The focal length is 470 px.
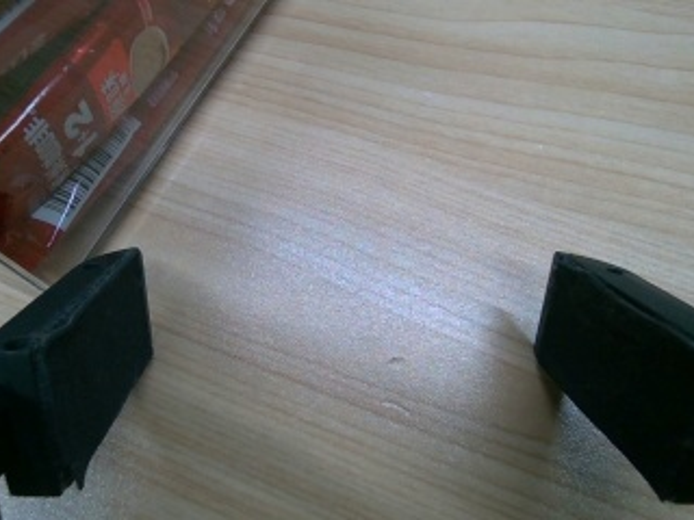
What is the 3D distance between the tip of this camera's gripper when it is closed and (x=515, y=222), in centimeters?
4.6

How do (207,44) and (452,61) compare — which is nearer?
(207,44)

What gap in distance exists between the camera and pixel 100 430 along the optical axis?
0.067 meters

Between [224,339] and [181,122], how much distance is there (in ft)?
0.200

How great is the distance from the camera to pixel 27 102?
0.235 feet

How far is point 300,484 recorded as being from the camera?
0.088 meters

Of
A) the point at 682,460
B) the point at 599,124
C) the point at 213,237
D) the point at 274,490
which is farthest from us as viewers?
the point at 599,124

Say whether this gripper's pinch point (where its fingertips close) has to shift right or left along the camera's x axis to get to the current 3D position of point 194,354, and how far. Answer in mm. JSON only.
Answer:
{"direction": "left", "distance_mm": 30}

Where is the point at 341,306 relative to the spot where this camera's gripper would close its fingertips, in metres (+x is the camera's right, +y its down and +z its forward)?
(0.000, 0.004, -0.007)

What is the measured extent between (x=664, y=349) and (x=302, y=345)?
0.062 meters

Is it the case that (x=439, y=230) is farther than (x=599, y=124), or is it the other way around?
(x=599, y=124)

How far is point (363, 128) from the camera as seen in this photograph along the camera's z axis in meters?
0.129

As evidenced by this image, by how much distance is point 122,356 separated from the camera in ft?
0.243

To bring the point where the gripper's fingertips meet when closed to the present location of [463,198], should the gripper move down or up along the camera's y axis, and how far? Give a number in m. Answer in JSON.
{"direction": "up", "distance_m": 0.022}

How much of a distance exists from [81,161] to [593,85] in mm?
140

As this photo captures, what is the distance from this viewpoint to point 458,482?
92 mm

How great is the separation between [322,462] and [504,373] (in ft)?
0.138

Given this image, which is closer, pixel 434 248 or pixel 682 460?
pixel 682 460

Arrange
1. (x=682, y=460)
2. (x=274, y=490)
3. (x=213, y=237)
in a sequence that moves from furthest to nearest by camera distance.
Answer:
(x=213, y=237) > (x=274, y=490) > (x=682, y=460)

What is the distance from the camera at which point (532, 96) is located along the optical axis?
14.0 cm

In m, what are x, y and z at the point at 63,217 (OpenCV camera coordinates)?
(-0.058, -0.009, 0.092)

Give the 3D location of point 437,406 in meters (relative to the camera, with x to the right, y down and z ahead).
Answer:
(0.018, 0.030, 0.098)

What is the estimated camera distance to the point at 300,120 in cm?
12.9

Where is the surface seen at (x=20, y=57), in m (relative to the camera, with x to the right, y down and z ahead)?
(-0.051, -0.032, 0.068)

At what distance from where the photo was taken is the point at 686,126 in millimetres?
140

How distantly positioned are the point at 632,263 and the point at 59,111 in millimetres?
127

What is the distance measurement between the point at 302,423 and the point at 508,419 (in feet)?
0.136
